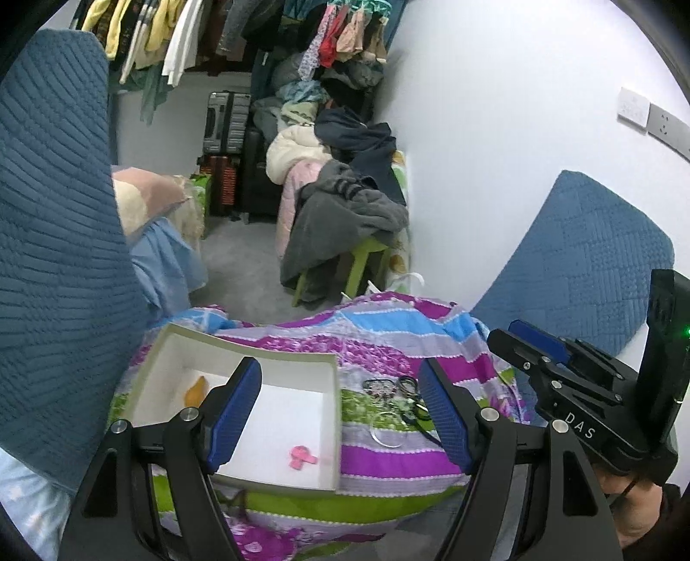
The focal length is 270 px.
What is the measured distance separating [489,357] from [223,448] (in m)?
0.582

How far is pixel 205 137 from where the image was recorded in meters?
1.245

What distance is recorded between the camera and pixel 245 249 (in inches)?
55.92

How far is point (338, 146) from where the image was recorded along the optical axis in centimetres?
105.6

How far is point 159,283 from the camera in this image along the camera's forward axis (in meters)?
0.435

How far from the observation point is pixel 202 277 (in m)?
0.694

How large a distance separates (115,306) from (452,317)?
2.228 ft

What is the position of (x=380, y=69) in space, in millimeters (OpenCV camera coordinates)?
(264, -1411, 1259)

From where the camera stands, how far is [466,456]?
0.063 m

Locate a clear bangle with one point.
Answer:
[388,434]

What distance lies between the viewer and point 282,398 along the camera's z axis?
38.0cm

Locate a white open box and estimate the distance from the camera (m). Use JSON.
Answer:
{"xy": [301, 360], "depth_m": 0.340}

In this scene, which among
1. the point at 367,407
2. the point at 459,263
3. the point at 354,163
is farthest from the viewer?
the point at 354,163

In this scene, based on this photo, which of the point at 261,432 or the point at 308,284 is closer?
the point at 261,432

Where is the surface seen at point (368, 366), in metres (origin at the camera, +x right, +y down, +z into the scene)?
(0.054, 0.140, 0.469)

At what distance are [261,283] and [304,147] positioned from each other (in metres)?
0.680

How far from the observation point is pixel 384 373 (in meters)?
0.467

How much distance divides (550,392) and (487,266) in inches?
24.92

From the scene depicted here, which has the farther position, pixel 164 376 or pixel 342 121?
pixel 342 121
